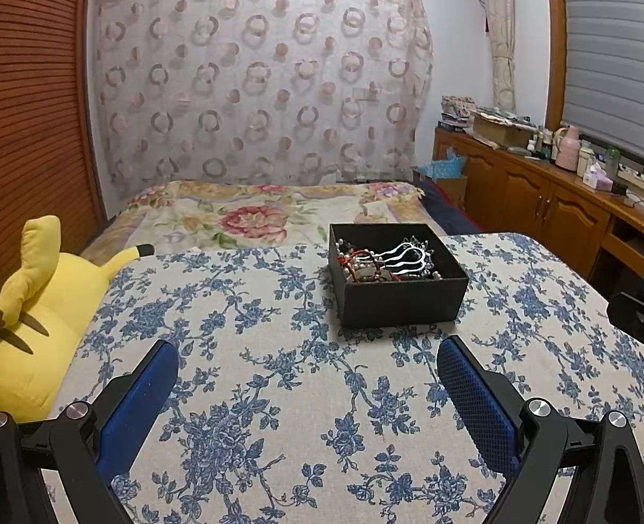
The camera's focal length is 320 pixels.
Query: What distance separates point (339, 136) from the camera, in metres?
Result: Close to 2.100 m.
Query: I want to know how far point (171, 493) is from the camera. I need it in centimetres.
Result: Roughly 16.2 cm from the viewpoint.
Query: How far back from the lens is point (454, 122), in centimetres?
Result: The depth is 201.5 cm.
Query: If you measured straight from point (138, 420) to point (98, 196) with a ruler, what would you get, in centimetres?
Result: 138.2 cm
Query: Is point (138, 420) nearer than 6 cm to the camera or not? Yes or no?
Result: No.
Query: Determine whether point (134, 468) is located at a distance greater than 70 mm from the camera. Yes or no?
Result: Yes.
